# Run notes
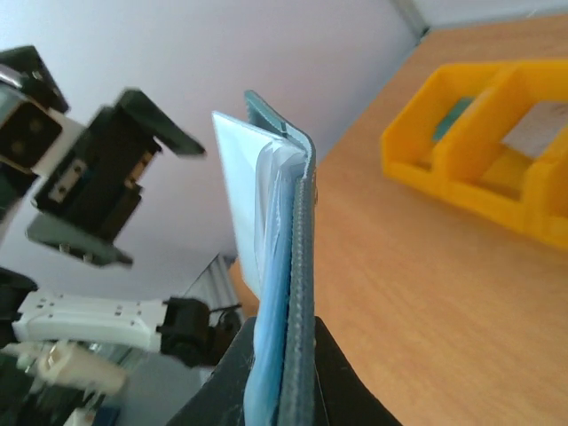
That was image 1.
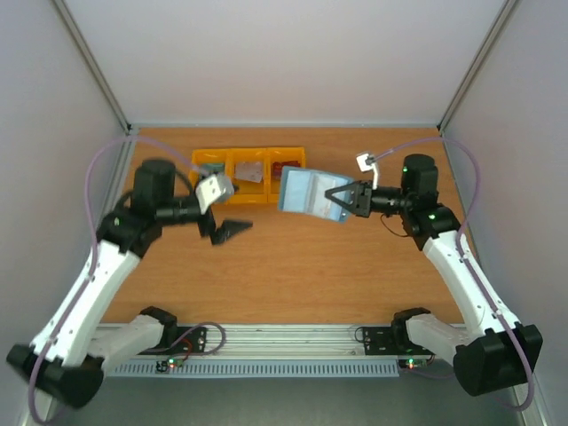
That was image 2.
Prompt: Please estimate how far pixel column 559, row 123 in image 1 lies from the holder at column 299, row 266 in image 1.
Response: Straight line: 45.6 centimetres.

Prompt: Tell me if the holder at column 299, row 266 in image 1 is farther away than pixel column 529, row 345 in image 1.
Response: no

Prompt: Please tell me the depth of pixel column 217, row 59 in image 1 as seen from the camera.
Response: Looks like 70.6 centimetres.

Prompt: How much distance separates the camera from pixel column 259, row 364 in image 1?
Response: Its depth is about 6.5 centimetres.

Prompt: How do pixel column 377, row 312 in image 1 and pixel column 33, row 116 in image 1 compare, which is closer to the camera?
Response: It looks like pixel column 33, row 116 in image 1 is nearer.

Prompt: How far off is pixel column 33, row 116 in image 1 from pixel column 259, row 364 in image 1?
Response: Roughly 25.1 centimetres in a straight line.

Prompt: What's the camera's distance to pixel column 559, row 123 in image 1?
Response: 39.1 centimetres, roughly.

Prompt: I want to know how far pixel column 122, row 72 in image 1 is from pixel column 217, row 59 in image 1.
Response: I'd say 18.4 centimetres.

